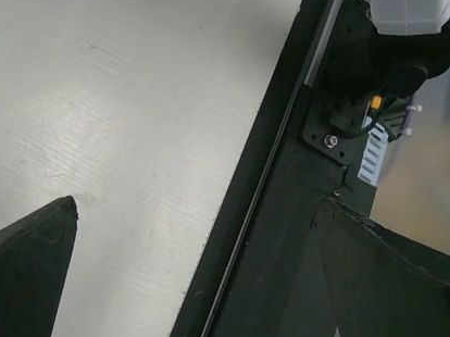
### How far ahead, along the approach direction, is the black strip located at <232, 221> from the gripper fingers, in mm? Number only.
129

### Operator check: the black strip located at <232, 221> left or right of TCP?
right

